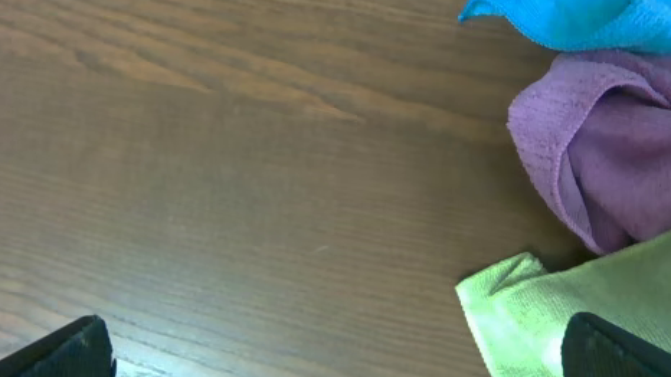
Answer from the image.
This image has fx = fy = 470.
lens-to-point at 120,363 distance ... 0.28 metres
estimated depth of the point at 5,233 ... 0.30 metres
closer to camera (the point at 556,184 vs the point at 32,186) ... The point at 556,184
